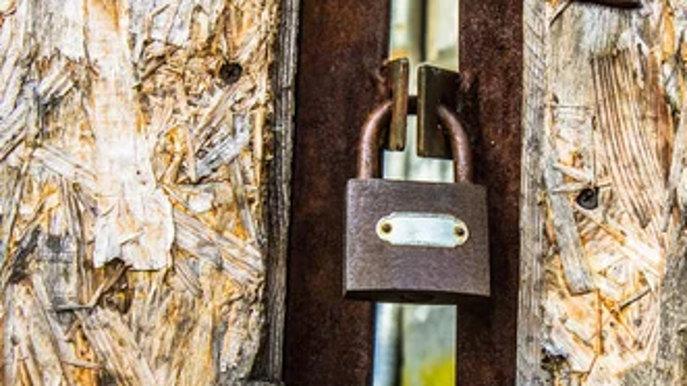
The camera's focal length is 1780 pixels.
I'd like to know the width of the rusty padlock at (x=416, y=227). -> About 0.058 metres.
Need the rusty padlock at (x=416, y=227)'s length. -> About 0.083 metres.
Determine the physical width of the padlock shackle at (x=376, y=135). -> About 0.047 metres.
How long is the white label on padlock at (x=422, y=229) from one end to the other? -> About 0.037 metres.
